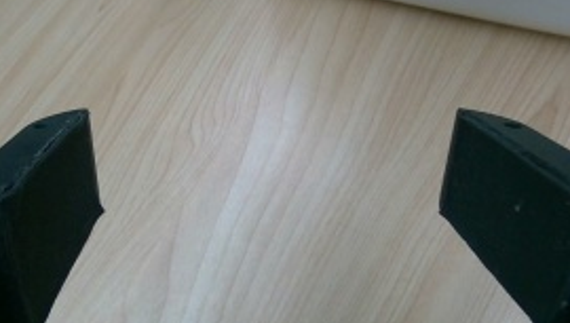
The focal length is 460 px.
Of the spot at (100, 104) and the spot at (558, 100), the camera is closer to the spot at (558, 100).
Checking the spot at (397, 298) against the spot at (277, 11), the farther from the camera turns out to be the spot at (277, 11).
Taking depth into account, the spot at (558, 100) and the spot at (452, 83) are 4.6 cm apart.
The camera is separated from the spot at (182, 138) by 26.1 cm.
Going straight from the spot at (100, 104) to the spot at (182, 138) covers 7.0 cm.
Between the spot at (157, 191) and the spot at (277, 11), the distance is 13.3 cm.
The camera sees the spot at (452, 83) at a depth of 23.8 cm.
